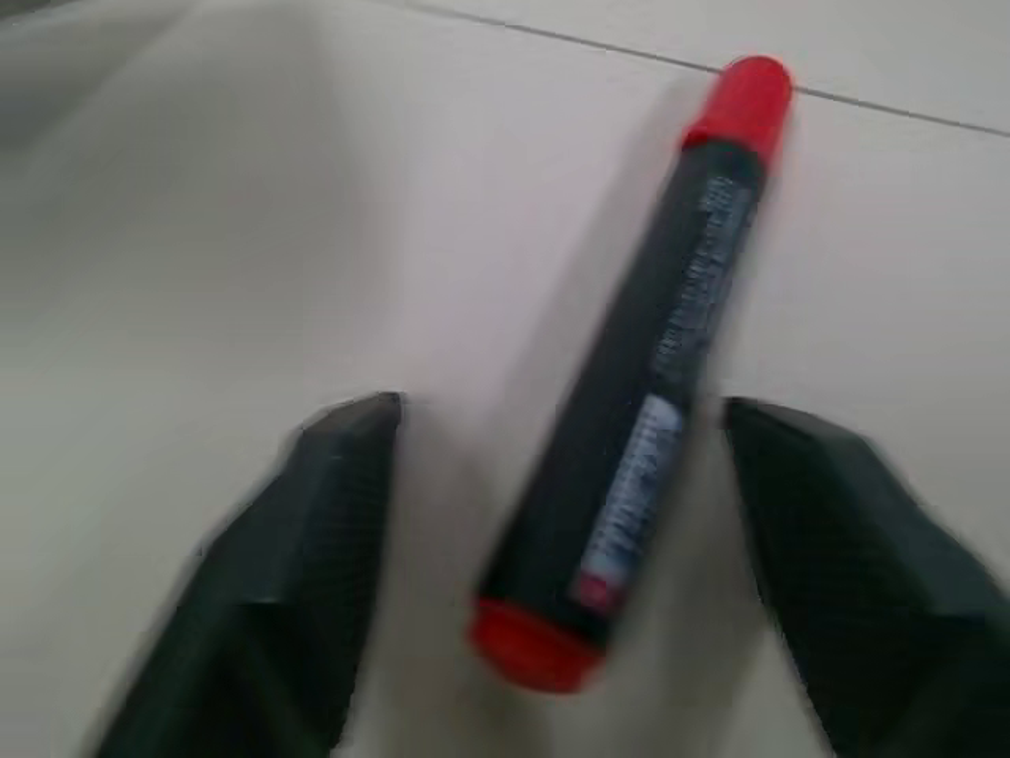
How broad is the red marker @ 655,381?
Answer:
My estimate is 1.7 centimetres.
